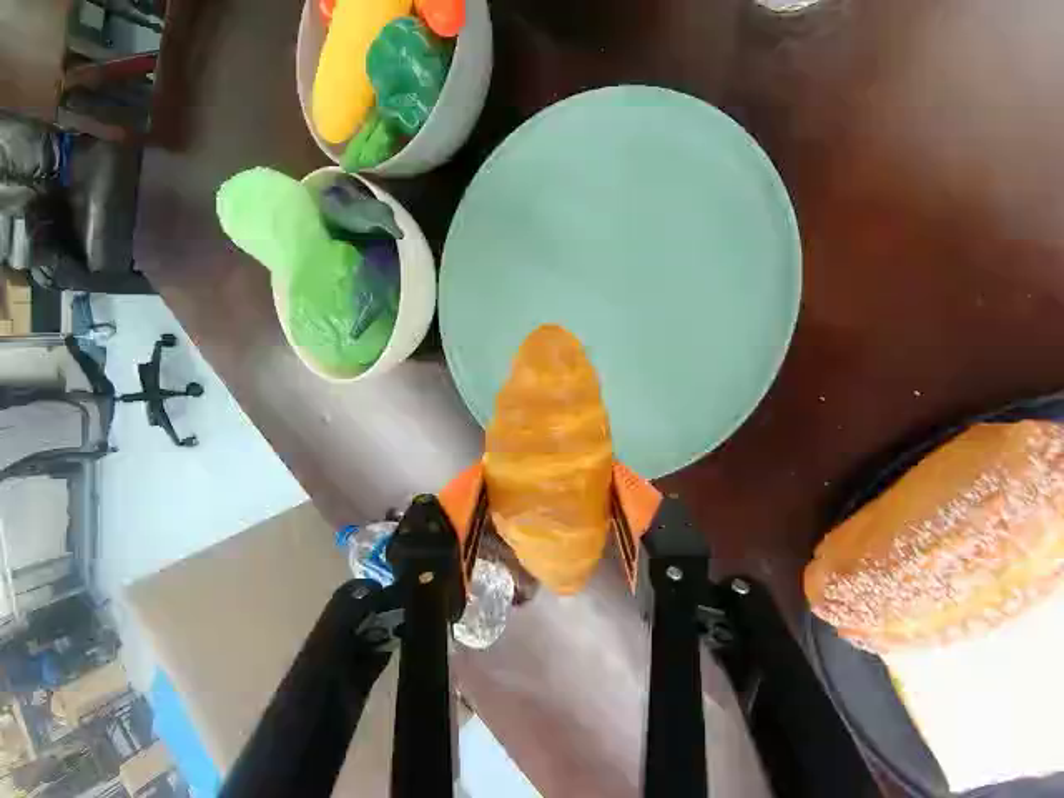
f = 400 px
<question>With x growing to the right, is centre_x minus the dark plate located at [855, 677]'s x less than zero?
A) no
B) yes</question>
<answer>B</answer>
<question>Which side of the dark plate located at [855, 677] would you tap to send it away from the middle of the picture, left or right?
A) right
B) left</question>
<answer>B</answer>
